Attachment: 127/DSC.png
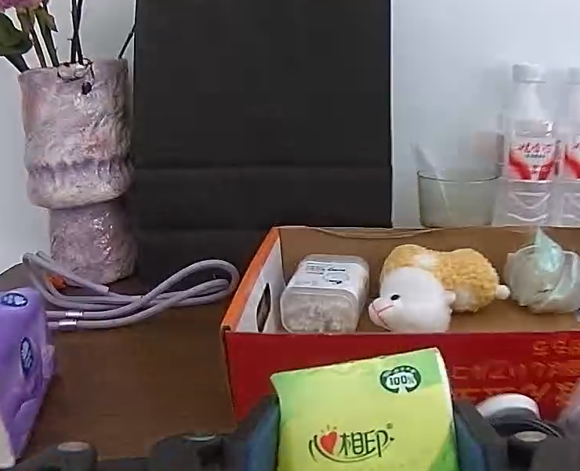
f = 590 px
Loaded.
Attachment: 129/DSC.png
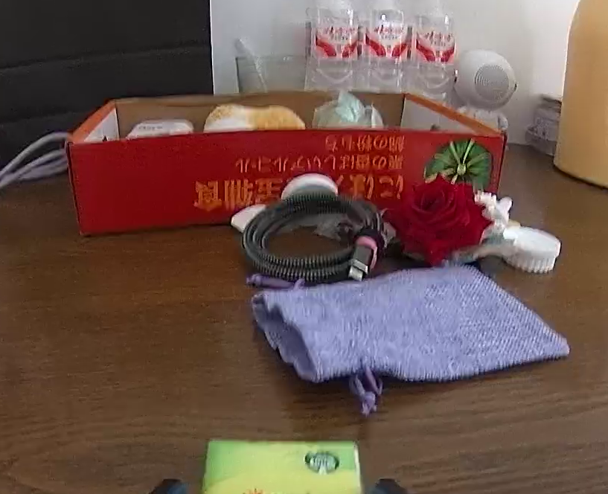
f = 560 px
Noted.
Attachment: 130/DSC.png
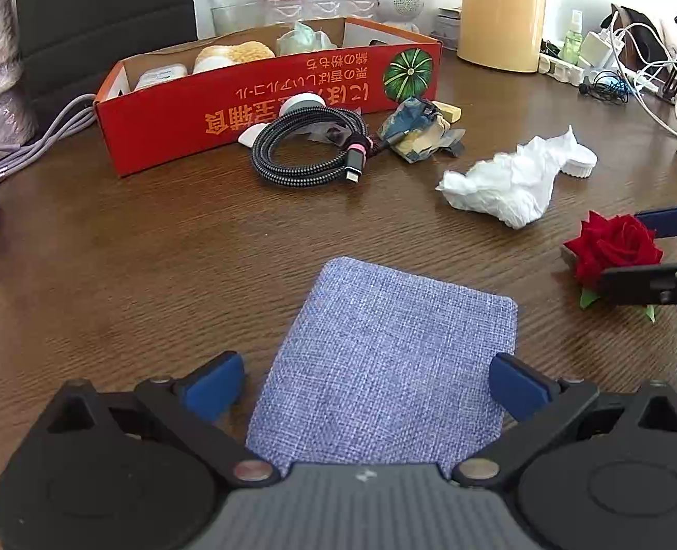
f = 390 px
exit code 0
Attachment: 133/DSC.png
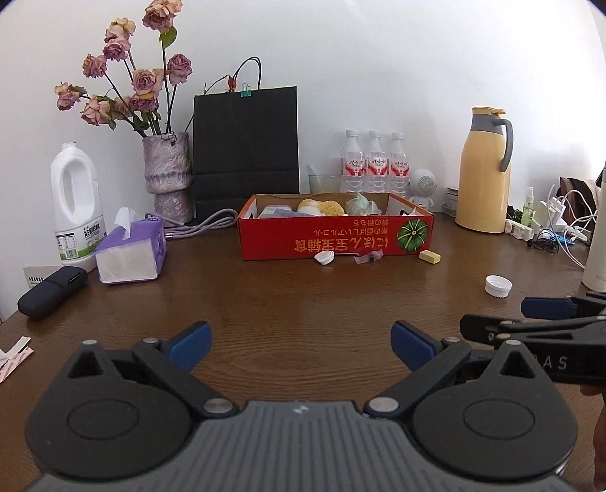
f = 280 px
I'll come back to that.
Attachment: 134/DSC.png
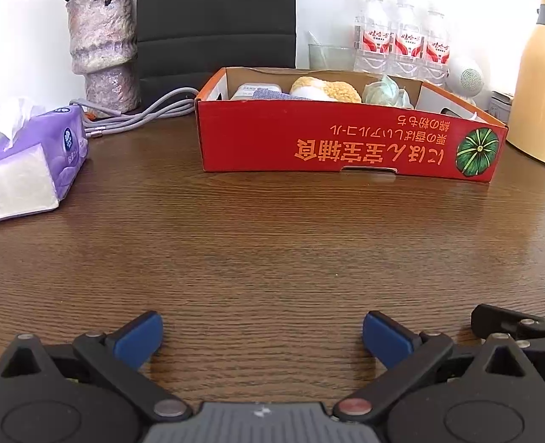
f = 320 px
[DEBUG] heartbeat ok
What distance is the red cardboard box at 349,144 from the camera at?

27.9 centimetres

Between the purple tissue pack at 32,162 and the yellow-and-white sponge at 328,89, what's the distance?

36.9 centimetres

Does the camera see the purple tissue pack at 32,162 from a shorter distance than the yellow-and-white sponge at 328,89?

yes

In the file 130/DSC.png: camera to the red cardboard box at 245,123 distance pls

30.5 centimetres

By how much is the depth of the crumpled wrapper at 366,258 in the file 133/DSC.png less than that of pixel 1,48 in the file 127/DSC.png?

9.0 centimetres

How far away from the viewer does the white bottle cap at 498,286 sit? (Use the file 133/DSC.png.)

31.4 centimetres

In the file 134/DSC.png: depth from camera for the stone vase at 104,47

41.1 centimetres

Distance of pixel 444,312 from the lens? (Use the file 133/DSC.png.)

29.9 centimetres

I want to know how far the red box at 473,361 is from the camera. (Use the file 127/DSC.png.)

31.5 centimetres

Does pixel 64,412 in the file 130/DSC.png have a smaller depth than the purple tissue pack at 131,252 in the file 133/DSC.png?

yes

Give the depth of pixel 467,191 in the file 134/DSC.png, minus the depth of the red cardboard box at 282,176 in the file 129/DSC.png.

-10.9 centimetres

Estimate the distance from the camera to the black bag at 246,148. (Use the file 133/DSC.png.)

61.0 centimetres

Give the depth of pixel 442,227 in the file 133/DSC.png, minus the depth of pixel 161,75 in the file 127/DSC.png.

8.4 centimetres

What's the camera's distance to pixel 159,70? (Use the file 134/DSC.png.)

44.6 centimetres

